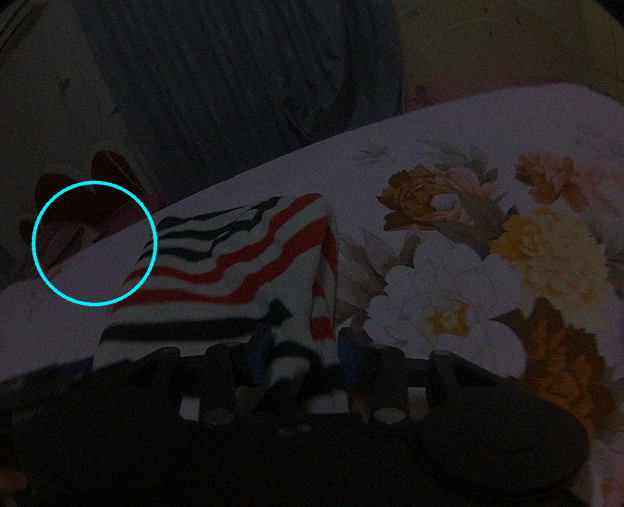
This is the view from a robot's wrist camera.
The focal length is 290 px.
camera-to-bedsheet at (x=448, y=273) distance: 8.1 in
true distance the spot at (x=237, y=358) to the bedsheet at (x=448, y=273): 6.8 in
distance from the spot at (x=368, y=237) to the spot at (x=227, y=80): 51.4 in
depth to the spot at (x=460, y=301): 7.3 in
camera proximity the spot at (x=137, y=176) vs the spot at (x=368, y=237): the spot at (x=368, y=237)
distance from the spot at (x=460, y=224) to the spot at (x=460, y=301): 3.3 in
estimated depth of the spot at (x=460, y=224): 9.2 in
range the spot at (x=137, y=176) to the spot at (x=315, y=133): 40.6 in
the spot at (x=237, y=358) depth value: 3.9 in
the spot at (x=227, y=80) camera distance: 45.1 in
